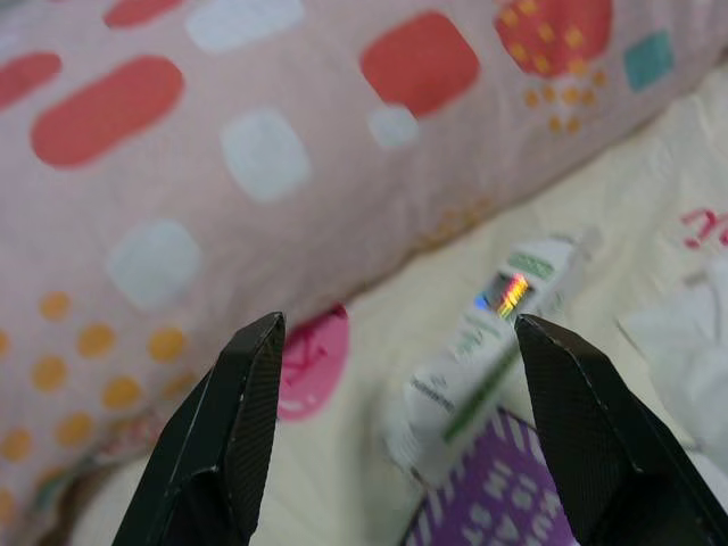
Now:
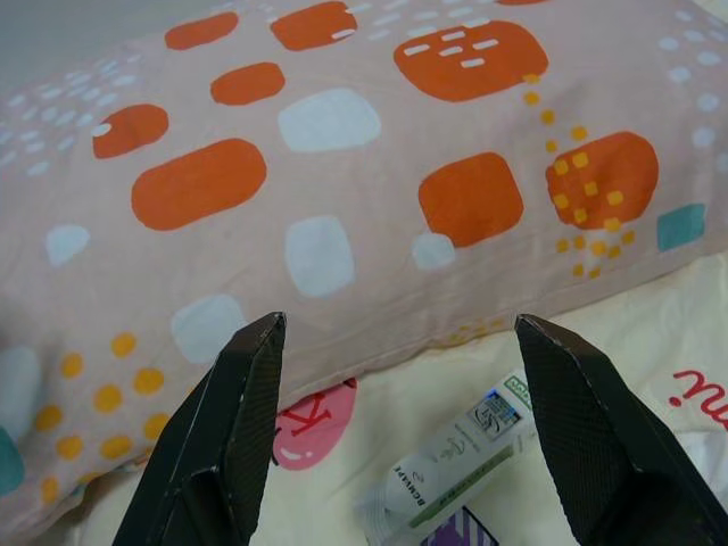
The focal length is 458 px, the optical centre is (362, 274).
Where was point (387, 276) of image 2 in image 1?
[348, 164]
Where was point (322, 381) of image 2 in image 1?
[304, 306]
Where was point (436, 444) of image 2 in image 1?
[450, 342]
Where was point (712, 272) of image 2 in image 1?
[690, 111]
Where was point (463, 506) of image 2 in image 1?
[498, 406]
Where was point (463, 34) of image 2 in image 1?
out of view
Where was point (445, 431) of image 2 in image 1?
[456, 327]
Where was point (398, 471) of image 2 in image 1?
[415, 383]
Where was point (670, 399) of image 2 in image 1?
[686, 242]
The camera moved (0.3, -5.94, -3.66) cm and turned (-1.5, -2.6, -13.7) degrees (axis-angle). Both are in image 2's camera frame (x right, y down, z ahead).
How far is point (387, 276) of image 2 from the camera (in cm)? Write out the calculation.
Match in image 1: (348, 164)
Lens distortion: small
Without the rotation = (348, 164) rotated by (1.5, 2.6, 13.7) degrees = (397, 154)
Disparity in y = 154 − 276 = -122 px
Pixels from centre = 154 − 274 = -120 px
Depth = (focal length × move down − pixels from centre × move ahead) ÷ disparity = (458 × (-5.94) − (-120) × (-3.66)) ÷ (-122) = (-2720.52 − 439.2) ÷ (-122) = -3159.72 ÷ (-122) = 25.9 cm
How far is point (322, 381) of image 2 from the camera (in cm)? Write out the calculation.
Match in image 1: (304, 306)
Lens distortion: small
Without the rotation = (304, 306) rotated by (1.5, 2.6, 13.7) degrees = (320, 282)
Disparity in y = 282 − 381 = -99 px
Pixels from centre = 282 − 274 = 8 px
Depth = (focal length × move down − pixels from centre × move ahead) ÷ disparity = (458 × (-5.94) − 8 × (-3.66)) ÷ (-99) = (-2720.52 − (-29.28)) ÷ (-99) = -2691.24 ÷ (-99) = 27.2 cm
